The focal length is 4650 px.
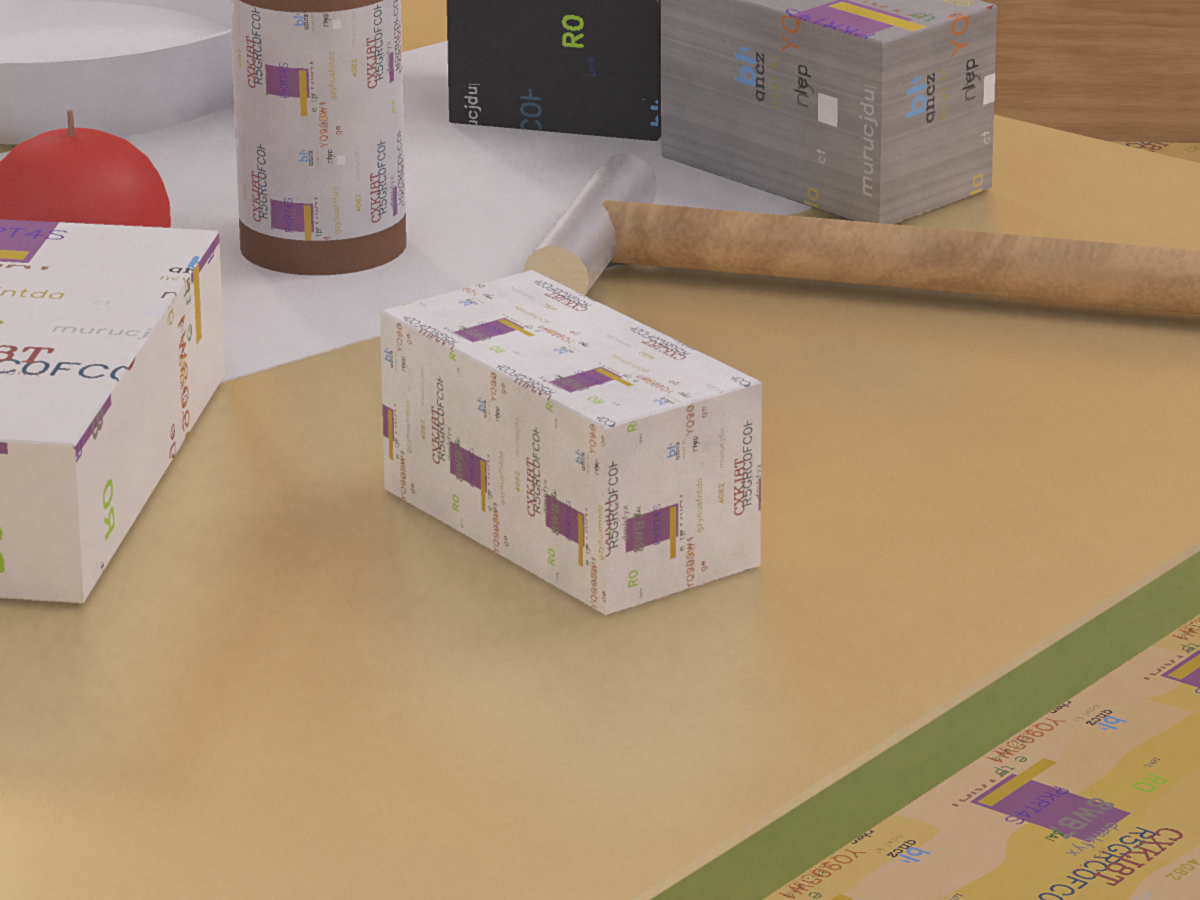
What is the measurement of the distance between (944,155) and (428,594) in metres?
0.43

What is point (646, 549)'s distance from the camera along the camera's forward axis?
61.97 inches

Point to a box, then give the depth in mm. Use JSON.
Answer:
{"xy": [834, 99], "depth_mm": 1906}

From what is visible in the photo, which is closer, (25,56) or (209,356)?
(209,356)

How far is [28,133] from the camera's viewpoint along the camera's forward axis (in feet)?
6.59

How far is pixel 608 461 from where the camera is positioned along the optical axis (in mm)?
1551

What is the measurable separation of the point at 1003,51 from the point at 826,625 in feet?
9.73

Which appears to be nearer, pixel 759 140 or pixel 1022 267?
pixel 1022 267

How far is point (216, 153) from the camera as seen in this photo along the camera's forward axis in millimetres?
2001

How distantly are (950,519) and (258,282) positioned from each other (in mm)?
350

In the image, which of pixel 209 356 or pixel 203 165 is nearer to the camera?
pixel 209 356

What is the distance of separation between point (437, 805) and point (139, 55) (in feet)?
2.04

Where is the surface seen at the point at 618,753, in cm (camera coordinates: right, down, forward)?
(0.6, 9.7, 148.0)

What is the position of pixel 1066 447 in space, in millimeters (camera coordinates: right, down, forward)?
(171, -1, 1703)

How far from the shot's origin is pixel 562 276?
71.85 inches

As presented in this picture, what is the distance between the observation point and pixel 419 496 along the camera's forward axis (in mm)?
1653

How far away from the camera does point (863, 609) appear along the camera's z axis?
157.7 centimetres

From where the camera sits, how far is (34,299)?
168.2cm
